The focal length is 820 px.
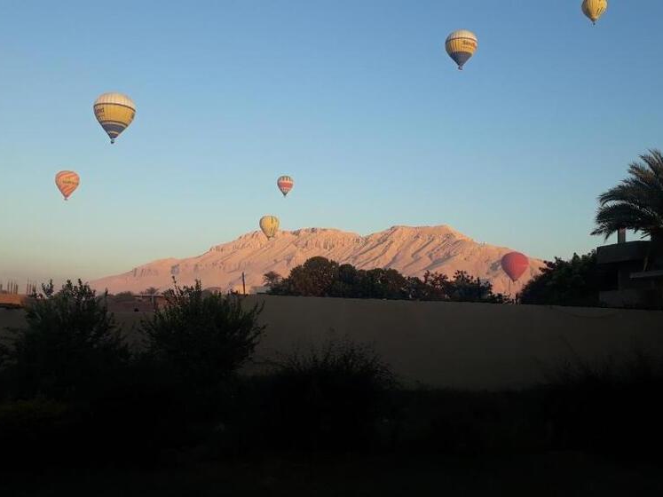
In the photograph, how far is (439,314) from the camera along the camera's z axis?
21067 mm

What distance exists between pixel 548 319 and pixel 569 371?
8218 millimetres

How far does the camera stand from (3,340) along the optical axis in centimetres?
1848

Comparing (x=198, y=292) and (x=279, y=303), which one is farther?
(x=279, y=303)

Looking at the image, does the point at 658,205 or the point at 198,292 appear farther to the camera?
the point at 658,205

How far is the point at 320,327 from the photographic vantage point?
19749 millimetres

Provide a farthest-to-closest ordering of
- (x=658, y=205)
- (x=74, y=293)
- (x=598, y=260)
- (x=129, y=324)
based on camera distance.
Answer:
1. (x=598, y=260)
2. (x=658, y=205)
3. (x=129, y=324)
4. (x=74, y=293)

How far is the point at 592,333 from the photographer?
22.5 meters

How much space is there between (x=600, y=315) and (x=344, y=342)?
7.80 metres

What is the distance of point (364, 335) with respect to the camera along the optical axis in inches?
790

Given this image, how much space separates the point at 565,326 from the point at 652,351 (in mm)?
2936

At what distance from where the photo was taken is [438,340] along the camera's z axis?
20817 mm

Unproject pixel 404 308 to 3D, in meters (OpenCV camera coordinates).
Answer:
(1.83, 1.51, 20.58)

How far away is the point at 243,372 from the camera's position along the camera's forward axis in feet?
57.8

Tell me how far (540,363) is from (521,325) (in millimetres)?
1121

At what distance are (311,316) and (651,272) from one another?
13793 mm

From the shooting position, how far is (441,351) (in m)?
20.8

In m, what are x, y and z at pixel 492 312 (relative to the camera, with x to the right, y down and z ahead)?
(4.22, 1.69, 21.51)

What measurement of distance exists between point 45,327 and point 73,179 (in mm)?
43784

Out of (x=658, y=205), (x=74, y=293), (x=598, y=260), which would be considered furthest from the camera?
(x=598, y=260)

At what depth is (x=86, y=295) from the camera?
1562 centimetres

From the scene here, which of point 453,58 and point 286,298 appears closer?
point 286,298

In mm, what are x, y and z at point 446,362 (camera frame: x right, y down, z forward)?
(2934, 2901, 20818)
